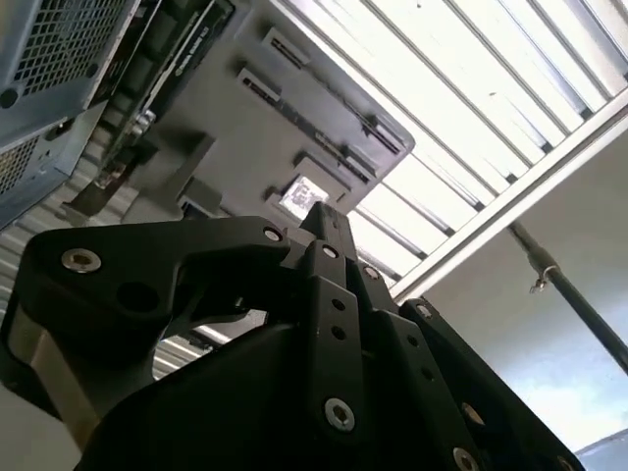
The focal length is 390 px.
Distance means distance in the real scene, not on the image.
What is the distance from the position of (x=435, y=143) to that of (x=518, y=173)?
9.0cm

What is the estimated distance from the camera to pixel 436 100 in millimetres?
334

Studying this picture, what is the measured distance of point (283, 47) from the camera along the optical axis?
0.293 m

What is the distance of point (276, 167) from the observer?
14.14 inches

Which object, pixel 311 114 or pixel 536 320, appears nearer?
pixel 311 114

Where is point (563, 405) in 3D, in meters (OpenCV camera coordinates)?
(0.773, 0.527, 1.184)

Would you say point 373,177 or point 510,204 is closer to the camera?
point 373,177

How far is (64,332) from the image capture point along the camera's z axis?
66mm

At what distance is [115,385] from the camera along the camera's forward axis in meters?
0.065

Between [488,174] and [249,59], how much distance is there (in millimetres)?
242

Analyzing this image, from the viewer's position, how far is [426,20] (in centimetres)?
30.1

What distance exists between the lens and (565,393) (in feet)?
3.764

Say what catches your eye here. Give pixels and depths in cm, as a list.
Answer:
- holder (295, 129): 33.9 cm

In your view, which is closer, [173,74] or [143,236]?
[143,236]

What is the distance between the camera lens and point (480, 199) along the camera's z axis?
1.266 feet

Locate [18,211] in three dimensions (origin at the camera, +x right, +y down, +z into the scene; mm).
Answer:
(-232, -19, 302)

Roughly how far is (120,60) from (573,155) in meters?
0.397

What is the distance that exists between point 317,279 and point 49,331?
0.056m
